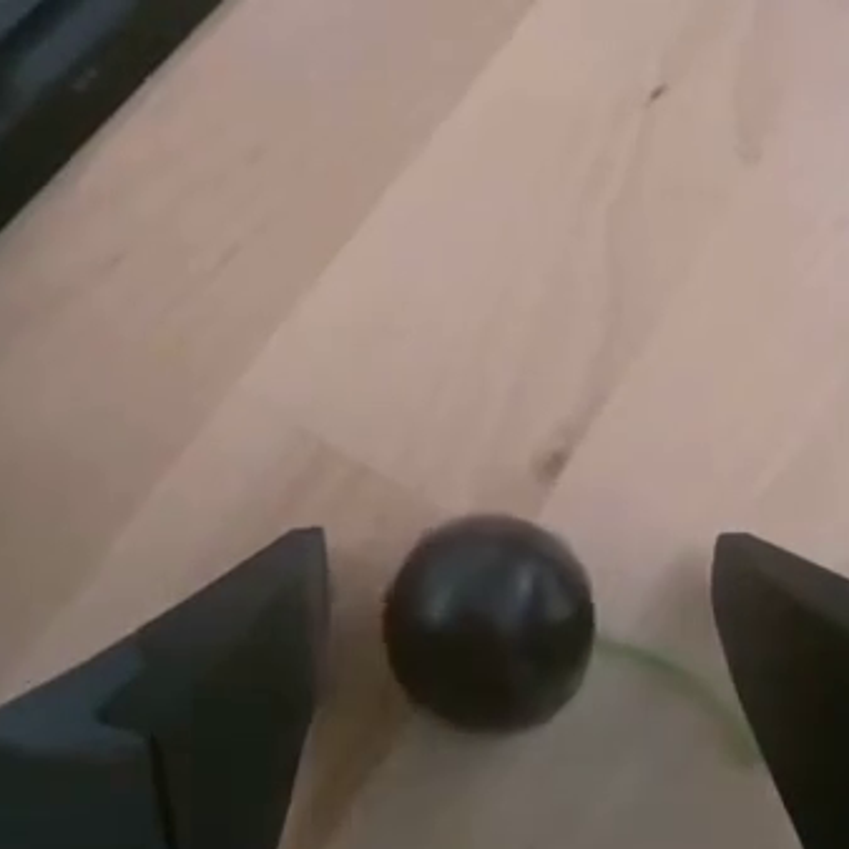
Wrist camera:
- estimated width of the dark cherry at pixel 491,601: 2.5 centimetres
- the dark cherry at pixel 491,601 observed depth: 9.5 centimetres
